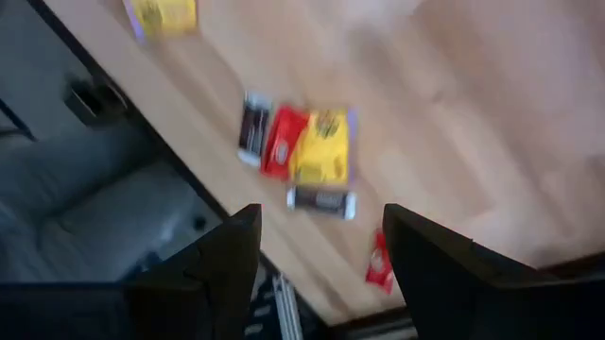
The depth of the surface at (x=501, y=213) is 29.4 centimeters.
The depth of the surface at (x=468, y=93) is 25.9 centimeters.
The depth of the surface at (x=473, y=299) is 6.1 centimeters.
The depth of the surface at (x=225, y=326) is 6.9 centimeters.
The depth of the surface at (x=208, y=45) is 31.8 centimeters.
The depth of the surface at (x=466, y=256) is 6.8 centimeters.
